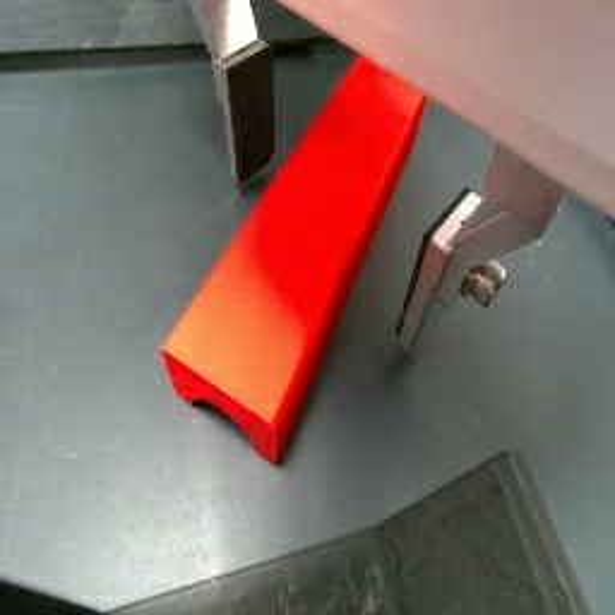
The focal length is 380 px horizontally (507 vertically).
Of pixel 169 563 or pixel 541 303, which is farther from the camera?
pixel 541 303

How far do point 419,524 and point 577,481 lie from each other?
6.5 centimetres

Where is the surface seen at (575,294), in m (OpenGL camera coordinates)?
(0.116, 0.005, -0.157)

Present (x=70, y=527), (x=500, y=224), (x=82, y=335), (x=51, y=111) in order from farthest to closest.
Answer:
(x=51, y=111)
(x=82, y=335)
(x=70, y=527)
(x=500, y=224)

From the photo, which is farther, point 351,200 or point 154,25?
point 154,25

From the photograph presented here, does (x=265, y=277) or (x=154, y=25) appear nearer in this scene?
(x=265, y=277)

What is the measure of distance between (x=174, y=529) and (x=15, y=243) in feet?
0.369

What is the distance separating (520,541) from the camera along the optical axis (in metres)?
0.079

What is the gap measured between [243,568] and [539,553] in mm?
72

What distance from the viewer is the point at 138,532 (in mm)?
106

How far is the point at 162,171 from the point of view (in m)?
0.175

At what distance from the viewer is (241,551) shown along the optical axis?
10.6 centimetres

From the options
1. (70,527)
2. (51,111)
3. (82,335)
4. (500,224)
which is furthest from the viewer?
(51,111)

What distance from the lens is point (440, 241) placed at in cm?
9.5

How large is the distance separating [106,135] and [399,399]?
0.546ft

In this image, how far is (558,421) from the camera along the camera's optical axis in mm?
130

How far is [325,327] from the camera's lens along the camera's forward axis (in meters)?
0.122

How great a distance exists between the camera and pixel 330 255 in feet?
0.414

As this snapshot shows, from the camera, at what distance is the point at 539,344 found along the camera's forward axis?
5.69 inches

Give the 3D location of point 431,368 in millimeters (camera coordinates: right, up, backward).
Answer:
(48, -16, -137)

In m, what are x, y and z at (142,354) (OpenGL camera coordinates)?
(-0.055, -0.012, -0.132)

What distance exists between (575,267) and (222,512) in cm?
16.5

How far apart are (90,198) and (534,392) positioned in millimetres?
189
